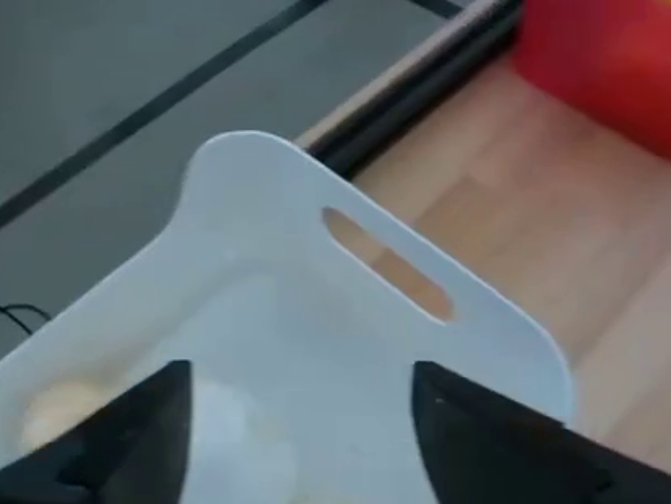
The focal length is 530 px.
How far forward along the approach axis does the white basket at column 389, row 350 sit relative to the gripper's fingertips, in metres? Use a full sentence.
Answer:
The fingertips would draw level with the white basket at column 389, row 350 after a forward move of 0.095 m.
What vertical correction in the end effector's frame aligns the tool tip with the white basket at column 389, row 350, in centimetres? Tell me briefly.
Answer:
It's 3.7 cm down.
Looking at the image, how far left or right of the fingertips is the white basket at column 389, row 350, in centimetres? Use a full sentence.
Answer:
Compared with the fingertips, the white basket at column 389, row 350 sits off to the side by 4.0 cm right.
